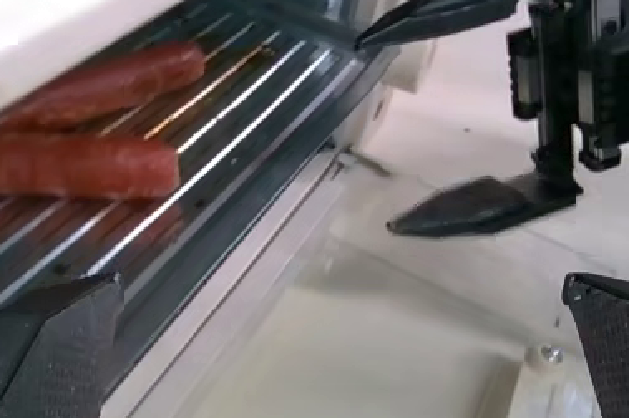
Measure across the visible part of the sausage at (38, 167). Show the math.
Real size ≈ 2.0 cm
Edge pixels: (38, 195), (39, 133)
Size in the image = √((39 - 38)² + (195 - 133)²) = 62 px
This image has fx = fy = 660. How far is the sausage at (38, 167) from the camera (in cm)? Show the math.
Depth = focal length · real size / size in the image = 660 · 2.0 / 62 = 21.3 cm
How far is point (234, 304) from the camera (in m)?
0.291
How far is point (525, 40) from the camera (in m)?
0.246
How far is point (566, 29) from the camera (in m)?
0.225
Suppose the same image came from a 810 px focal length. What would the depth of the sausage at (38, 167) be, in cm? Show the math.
Depth = focal length · real size / size in the image = 810 · 2.0 / 62 = 26.1 cm
